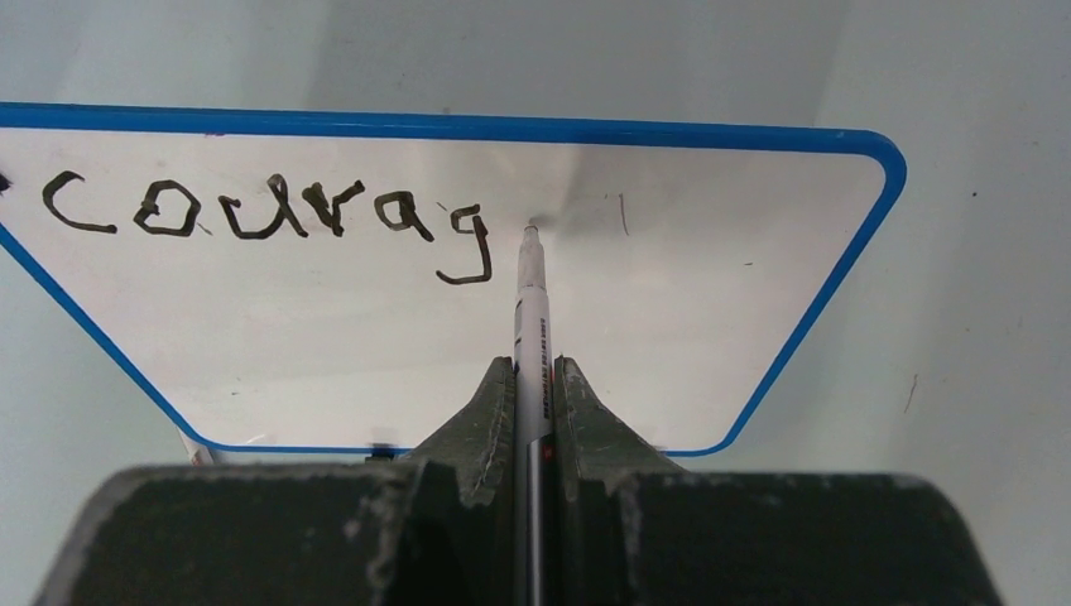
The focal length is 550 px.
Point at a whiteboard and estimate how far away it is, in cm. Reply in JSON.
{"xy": [284, 314], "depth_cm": 21.4}
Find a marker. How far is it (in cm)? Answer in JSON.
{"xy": [533, 365], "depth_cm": 13.0}
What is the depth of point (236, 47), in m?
0.331
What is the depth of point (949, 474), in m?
0.336
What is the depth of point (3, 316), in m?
0.329
